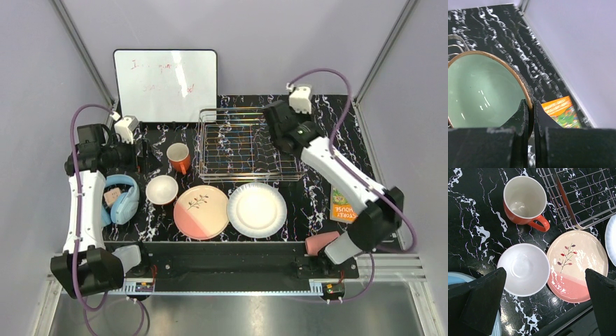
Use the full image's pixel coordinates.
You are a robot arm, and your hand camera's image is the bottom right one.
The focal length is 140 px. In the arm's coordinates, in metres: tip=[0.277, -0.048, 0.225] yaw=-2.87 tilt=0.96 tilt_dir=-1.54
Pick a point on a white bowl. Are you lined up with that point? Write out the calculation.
White bowl: at (525, 269)
Where the gripper would land, going straight down: (520, 265)
Offset right in the image ≈ 0.011 m
Offset up in the image ≈ -0.011 m
Image right, in the arm's axes = (cos(yaw), sin(yaw)) = (cos(-2.87), sin(-2.87)) = (-0.963, -0.268)
Image up, in the arm's axes = (-sin(yaw), cos(yaw)) = (0.268, -0.963)
Move = offset right * image right + offset up * image up = 0.011 * (-0.963, -0.268) + (-0.011) * (0.268, -0.963) = (-0.014, 0.008) m
New position = tip + move = (0.277, -0.048) + (-0.014, 0.008) = (0.263, -0.040) m
Distance to move = sqrt((-0.014)^2 + 0.008^2) = 0.016 m
Lined up (within 0.02 m)? 0.016 < 0.02, so yes
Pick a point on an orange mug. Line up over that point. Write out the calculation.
Orange mug: at (525, 199)
Where the gripper would land, going straight down: (520, 265)
Offset right in the image ≈ 0.003 m
Offset up in the image ≈ 0.157 m
Image right, in the arm's axes = (cos(yaw), sin(yaw)) = (cos(-2.87), sin(-2.87)) = (-0.963, -0.268)
Image up, in the arm's axes = (-sin(yaw), cos(yaw)) = (0.268, -0.963)
Move = offset right * image right + offset up * image up = 0.003 * (-0.963, -0.268) + 0.157 * (0.268, -0.963) = (0.039, -0.152) m
New position = tip + move = (0.277, -0.048) + (0.039, -0.152) = (0.316, -0.200) m
Distance to move = sqrt(0.039^2 + (-0.152)^2) = 0.157 m
Lined up already (within 0.02 m)? 0.157 >= 0.02, so no
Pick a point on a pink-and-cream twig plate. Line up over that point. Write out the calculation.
Pink-and-cream twig plate: at (577, 265)
Where the gripper would land, going straight down: (520, 265)
Offset right in the image ≈ 0.166 m
Offset up in the image ≈ -0.003 m
Image right, in the arm's axes = (cos(yaw), sin(yaw)) = (cos(-2.87), sin(-2.87)) = (-0.963, -0.268)
Image up, in the arm's axes = (-sin(yaw), cos(yaw)) = (0.268, -0.963)
Move = offset right * image right + offset up * image up = 0.166 * (-0.963, -0.268) + (-0.003) * (0.268, -0.963) = (-0.161, -0.042) m
New position = tip + move = (0.277, -0.048) + (-0.161, -0.042) = (0.116, -0.090) m
Distance to move = sqrt((-0.161)^2 + (-0.042)^2) = 0.166 m
Lined up already (within 0.02 m)? 0.166 >= 0.02, so no
